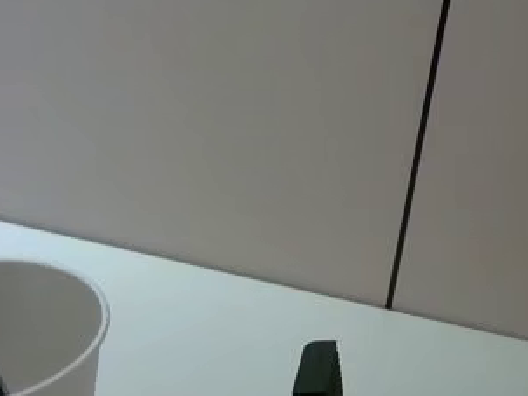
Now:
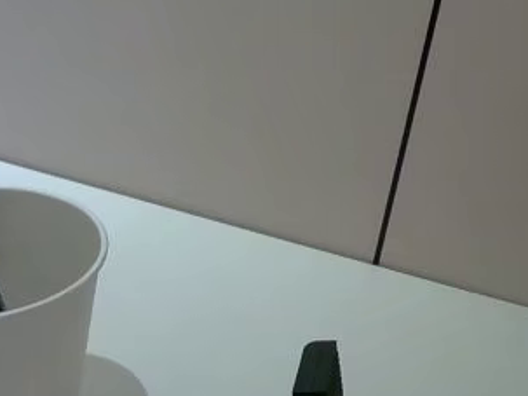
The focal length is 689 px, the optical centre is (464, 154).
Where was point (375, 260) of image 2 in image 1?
[388, 305]
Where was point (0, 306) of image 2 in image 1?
[1, 389]
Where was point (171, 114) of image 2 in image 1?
[171, 165]
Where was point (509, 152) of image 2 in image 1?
[520, 187]
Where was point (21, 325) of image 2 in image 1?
out of view
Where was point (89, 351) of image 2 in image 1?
out of view
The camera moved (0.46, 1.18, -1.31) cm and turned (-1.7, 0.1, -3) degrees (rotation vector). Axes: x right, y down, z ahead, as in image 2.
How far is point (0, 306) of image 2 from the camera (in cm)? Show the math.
In image 1: (1, 389)
Lens distortion: too large to triangulate
Estimated depth ≈ 29.8 cm
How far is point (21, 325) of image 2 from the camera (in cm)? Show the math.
In image 1: out of view, so can't triangulate
Estimated depth ≈ 25.3 cm
